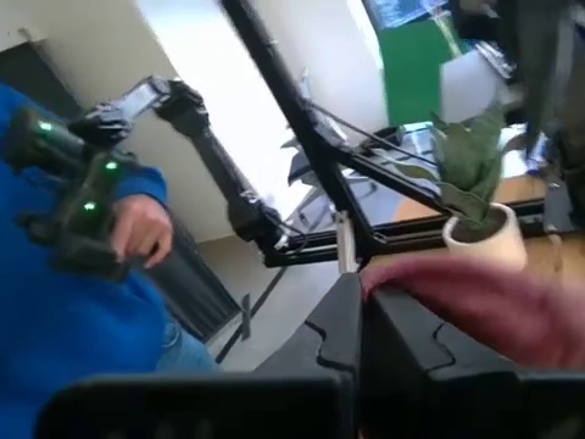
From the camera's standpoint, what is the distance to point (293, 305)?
245.4 centimetres

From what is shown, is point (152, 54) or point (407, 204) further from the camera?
point (152, 54)

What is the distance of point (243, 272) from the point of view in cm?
318.6

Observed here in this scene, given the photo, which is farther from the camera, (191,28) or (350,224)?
(191,28)

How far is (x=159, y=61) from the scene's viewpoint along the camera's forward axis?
2.79m

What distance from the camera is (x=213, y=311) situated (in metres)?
2.47

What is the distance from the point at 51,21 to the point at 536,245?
10.509ft

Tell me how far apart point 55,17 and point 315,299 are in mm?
2493

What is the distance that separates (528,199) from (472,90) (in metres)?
0.53

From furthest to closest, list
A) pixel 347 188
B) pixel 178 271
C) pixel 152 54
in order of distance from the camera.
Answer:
pixel 152 54 > pixel 178 271 > pixel 347 188

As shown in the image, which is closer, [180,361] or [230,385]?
[230,385]

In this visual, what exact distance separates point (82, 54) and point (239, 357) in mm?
2279

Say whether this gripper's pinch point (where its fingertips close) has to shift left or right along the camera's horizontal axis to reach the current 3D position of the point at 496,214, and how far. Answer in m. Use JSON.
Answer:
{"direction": "right", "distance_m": 0.268}

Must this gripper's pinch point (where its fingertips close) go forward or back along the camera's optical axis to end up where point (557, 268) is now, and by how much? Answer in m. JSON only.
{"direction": "forward", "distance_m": 0.377}

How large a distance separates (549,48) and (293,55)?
354.3 centimetres

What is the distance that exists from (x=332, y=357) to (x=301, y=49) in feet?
12.08

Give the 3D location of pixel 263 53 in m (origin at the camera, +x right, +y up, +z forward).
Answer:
(-0.042, 0.249, 0.596)

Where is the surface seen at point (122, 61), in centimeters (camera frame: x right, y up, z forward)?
(-116.1, 108.6, 281.1)

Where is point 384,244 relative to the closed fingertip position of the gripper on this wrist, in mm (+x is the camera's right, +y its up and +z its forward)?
(153, -28, 618)

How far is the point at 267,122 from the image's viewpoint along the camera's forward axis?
132.73 inches

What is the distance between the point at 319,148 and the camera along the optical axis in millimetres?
658

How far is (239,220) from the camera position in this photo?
2.798ft

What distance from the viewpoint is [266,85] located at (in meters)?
0.63

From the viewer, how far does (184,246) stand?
2377 mm

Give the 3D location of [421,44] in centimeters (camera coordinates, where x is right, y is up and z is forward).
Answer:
(106.6, 144.7, 316.8)

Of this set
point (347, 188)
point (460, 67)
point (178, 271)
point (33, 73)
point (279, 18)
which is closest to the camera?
point (347, 188)

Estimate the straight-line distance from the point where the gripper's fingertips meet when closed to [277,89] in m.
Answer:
0.56
